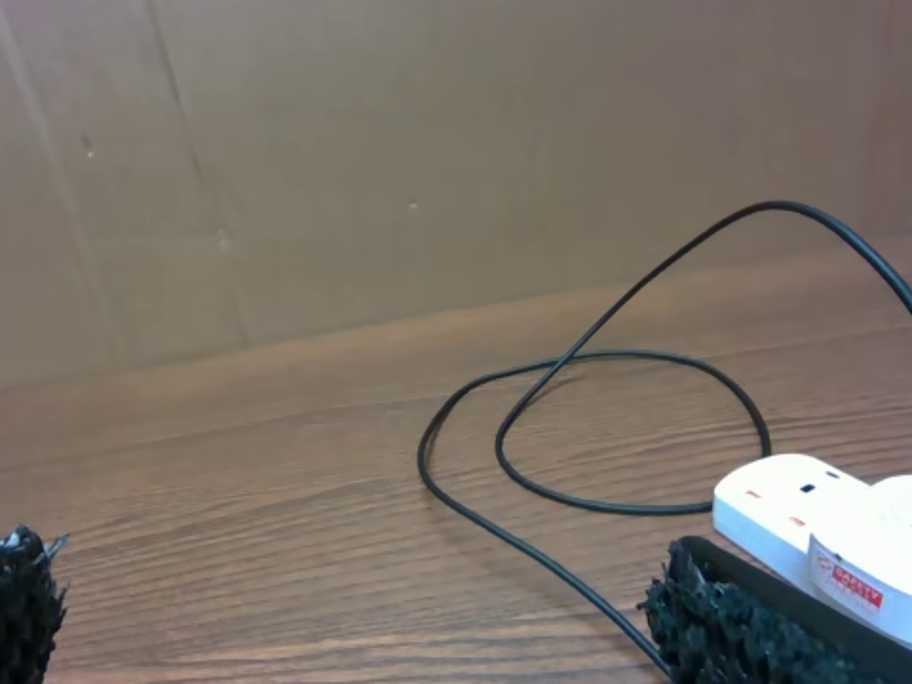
Measured left/right from the fingertips, the socket @ (850, 532) sits 0.189 m to the right.
